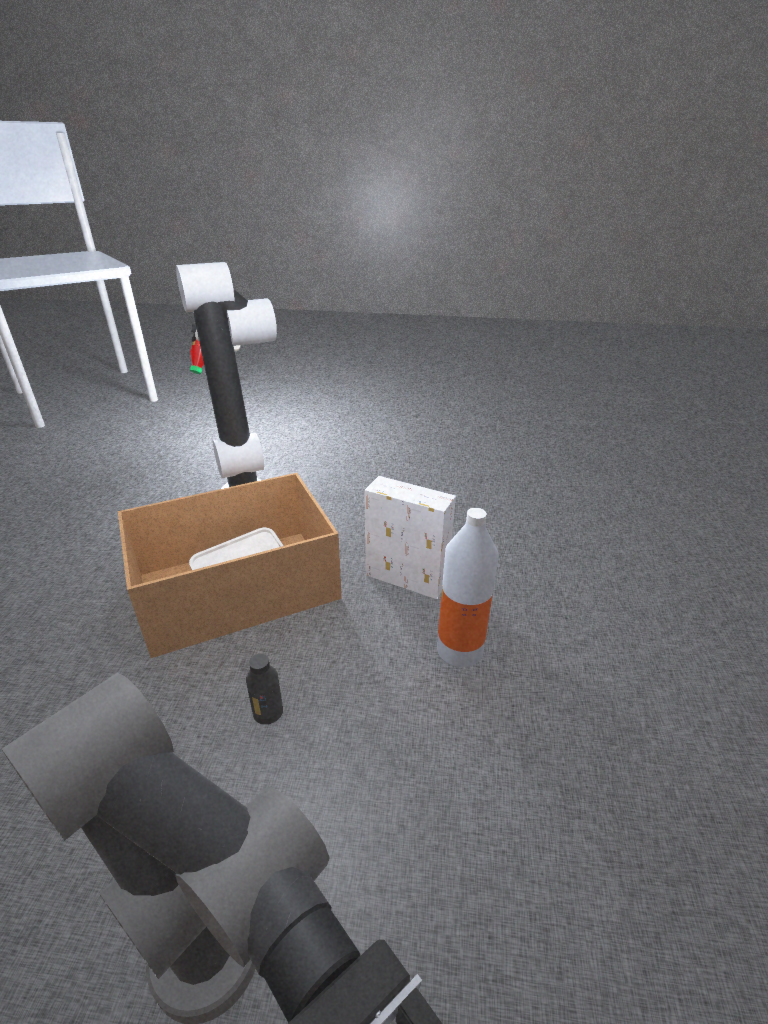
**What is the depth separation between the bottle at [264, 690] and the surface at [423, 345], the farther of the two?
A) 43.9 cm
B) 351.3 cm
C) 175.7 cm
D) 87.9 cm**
C

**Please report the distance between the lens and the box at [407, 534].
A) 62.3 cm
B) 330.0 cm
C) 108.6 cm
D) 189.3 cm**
C

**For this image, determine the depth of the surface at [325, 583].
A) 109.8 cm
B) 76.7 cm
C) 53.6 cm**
A

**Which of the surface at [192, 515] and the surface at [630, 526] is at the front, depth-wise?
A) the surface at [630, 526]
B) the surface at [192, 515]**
B

